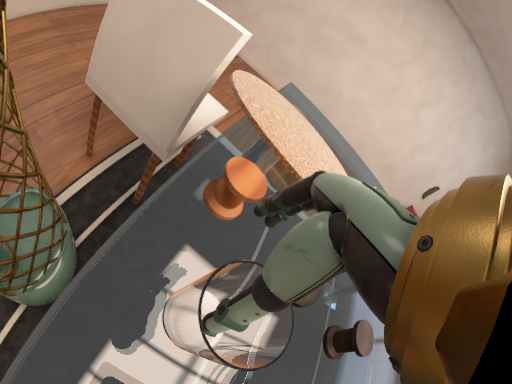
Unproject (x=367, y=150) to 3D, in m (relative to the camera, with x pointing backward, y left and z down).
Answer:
(-3.013, -1.652, -0.615)

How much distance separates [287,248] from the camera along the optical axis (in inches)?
3.14

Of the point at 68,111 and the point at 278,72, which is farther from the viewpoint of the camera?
the point at 278,72

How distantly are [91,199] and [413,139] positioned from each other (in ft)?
11.819

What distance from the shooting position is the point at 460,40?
155.3 centimetres

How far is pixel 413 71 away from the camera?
2123mm

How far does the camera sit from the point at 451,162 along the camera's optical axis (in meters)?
2.534

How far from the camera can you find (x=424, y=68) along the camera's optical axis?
6.660ft

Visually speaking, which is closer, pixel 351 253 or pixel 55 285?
pixel 351 253

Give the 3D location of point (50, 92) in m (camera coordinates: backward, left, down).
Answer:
(-0.838, 1.218, -0.590)

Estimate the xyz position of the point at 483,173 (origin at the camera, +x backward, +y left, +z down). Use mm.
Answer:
(-2335, -3754, -305)

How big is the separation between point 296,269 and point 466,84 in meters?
3.677

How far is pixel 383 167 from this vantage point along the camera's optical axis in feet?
10.039

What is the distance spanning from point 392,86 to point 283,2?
1.809 meters

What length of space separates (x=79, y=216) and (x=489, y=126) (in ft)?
14.868

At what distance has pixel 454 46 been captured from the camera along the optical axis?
5.407 ft

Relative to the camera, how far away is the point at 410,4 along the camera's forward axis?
1607mm

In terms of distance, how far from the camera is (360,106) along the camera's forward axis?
269.3 cm

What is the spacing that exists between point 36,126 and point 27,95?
11.08 inches

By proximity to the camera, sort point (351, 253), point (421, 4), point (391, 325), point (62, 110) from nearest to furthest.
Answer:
point (391, 325), point (351, 253), point (62, 110), point (421, 4)

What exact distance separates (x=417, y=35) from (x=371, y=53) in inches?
28.56

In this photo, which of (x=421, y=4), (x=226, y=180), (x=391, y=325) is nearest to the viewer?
(x=391, y=325)

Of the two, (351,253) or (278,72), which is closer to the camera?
(351,253)
